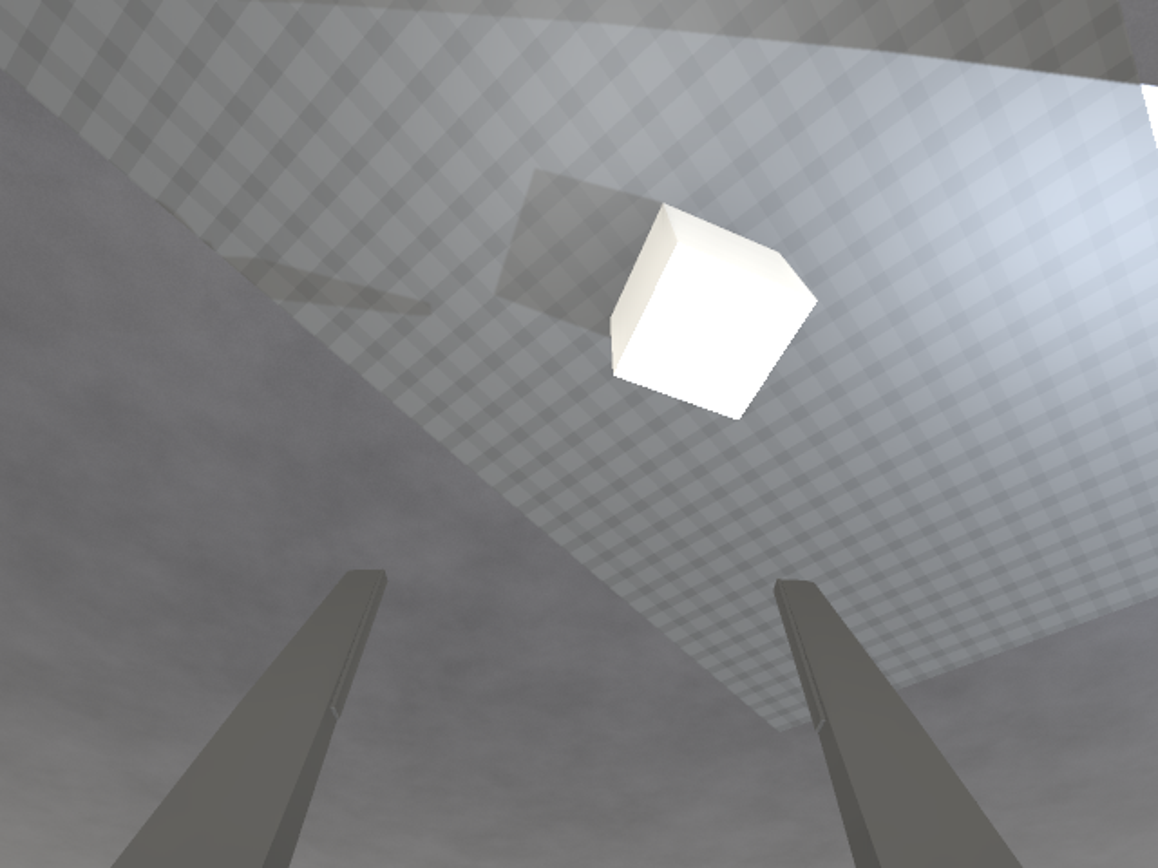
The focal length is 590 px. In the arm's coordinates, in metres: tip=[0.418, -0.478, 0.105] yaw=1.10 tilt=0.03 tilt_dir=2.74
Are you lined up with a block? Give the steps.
Block: at (704, 313)
Spot straight below the gripper: (585, 359)
Gap right in the image ≈ 0.031 m
Gap up in the image ≈ 0.036 m
Image right, in the arm's axes = (cos(yaw), sin(yaw)) = (cos(1.10), sin(1.10)) = (0.454, 0.891)
Image up, in the arm's axes = (-sin(yaw), cos(yaw)) = (-0.891, 0.454)
Move = gap right · image right + gap up · image up = 0.031 · (0.454, 0.891) + 0.036 · (-0.891, 0.454) = (-0.018, 0.044) m
Target = tip + move = (0.418, -0.478) + (-0.018, 0.044) = (0.400, -0.434) m
Distance to move = √((-0.018)² + 0.044²) = 0.048 m
Lined up (within 0.02 m)? 0.048 ≥ 0.02, so no
